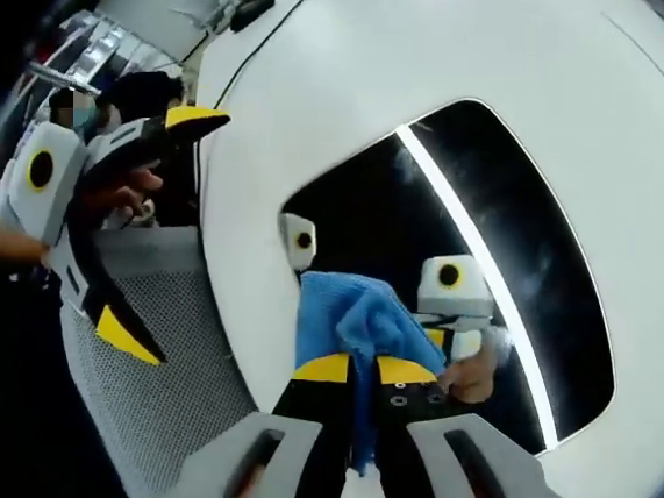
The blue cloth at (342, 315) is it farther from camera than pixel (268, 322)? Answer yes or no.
No
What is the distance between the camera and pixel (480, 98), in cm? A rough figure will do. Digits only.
12
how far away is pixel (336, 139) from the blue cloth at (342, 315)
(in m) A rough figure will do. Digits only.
0.12
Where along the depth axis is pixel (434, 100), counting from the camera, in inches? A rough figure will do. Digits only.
5
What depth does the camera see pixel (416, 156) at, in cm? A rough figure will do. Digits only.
14
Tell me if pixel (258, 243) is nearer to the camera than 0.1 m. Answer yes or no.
No
